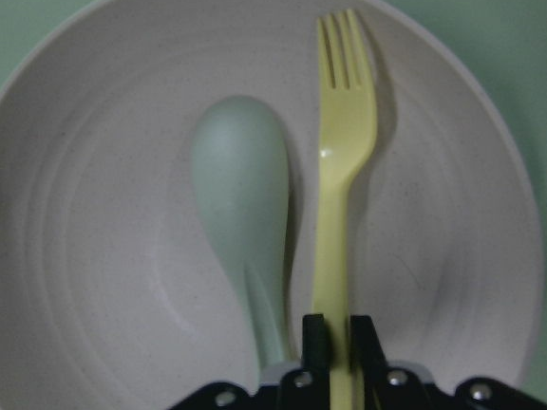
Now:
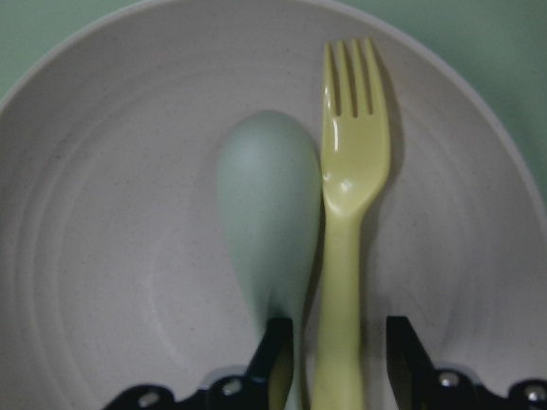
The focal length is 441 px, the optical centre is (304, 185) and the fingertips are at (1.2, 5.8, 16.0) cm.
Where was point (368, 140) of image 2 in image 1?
[357, 112]
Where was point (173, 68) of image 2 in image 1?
[173, 46]
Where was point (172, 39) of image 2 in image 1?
[171, 17]
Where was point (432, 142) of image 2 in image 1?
[422, 114]
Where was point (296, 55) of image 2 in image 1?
[291, 31]
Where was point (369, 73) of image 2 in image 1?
[356, 45]
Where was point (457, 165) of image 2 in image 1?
[446, 136]
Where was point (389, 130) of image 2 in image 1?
[376, 101]
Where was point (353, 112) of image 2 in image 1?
[346, 84]
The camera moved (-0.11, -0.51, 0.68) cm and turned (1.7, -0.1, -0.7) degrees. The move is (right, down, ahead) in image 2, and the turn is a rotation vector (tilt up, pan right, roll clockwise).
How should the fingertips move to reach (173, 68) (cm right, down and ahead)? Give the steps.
In image 1: (173, 46)
Lens distortion: small
With the camera's turn undone = (173, 46) rotated by (-1.7, 0.1, 0.7) degrees = (177, 59)
Shift in y = 59 - 68 = -9 px, too small to triangulate
Estimated depth ≈ 15.2 cm
Right of the camera = (x - centre x) · depth / focal length = (173 - 304) · 15.2 / 441 = -4.5 cm
Down from the camera = (y - centre y) · depth / focal length = (68 - 185) · 15.2 / 441 = -4.0 cm
From the fingertips = (right, down, depth) - fingertips = (-4.5, -4.0, 15.2) - (1.2, 5.8, 16.0) = (-5.7, -9.8, -0.8) cm
Between the fingers? no
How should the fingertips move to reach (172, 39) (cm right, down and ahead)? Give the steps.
In image 1: (171, 17)
Lens distortion: small
With the camera's turn undone = (171, 17) rotated by (-1.7, 0.1, 0.7) degrees = (175, 30)
Shift in y = 30 - 39 = -9 px, too small to triangulate
Estimated depth ≈ 14.6 cm
Right of the camera = (x - centre x) · depth / focal length = (172 - 304) · 14.6 / 441 = -4.4 cm
Down from the camera = (y - centre y) · depth / focal length = (39 - 185) · 14.6 / 441 = -4.8 cm
From the fingertips = (right, down, depth) - fingertips = (-4.4, -4.8, 14.6) - (1.2, 5.8, 16.0) = (-5.6, -10.6, -1.4) cm
Between the fingers? no
